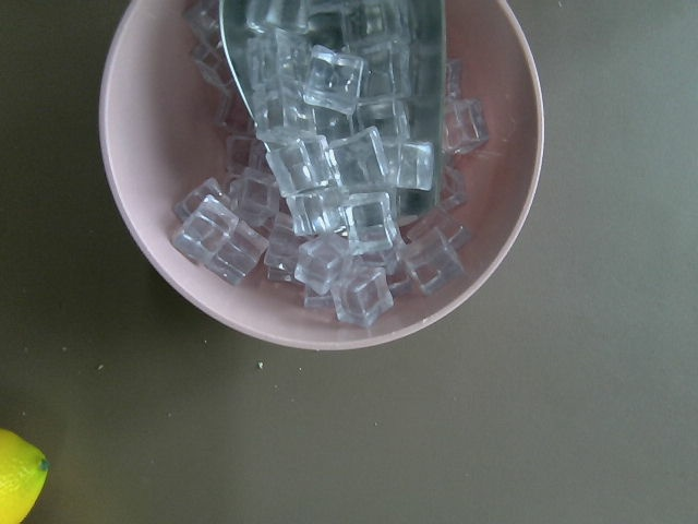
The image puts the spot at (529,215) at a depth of 34 centimetres.
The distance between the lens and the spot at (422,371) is 33 centimetres.
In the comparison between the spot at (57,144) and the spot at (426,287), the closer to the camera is the spot at (426,287).
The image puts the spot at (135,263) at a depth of 32 centimetres.
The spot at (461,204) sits 29 centimetres from the camera.
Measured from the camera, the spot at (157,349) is 32 centimetres away.
